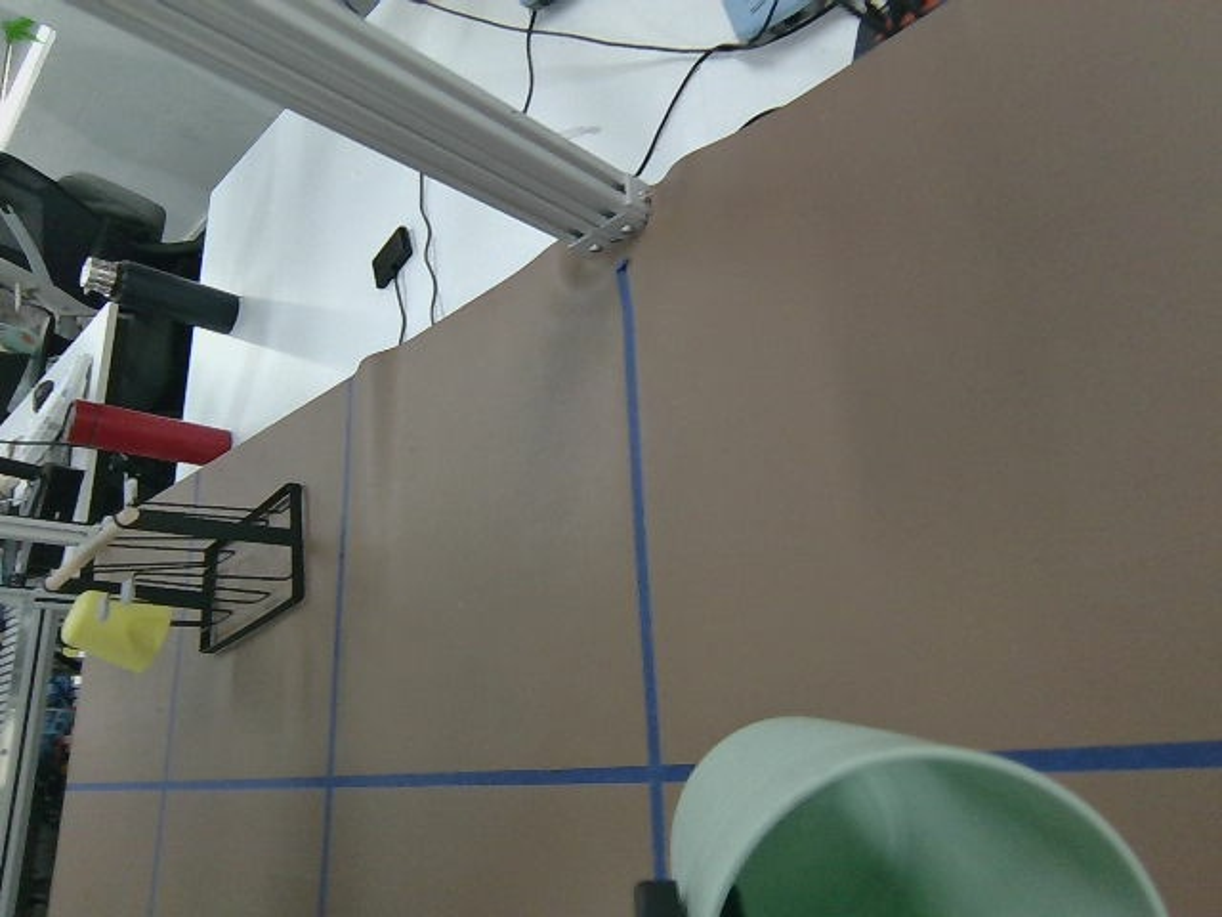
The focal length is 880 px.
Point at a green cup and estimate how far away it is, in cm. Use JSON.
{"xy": [881, 839], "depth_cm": 22.5}
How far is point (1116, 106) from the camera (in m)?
0.421
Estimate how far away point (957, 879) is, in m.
0.205
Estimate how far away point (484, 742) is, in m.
0.666
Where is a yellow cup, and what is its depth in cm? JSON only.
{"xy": [117, 631], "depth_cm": 91.4}
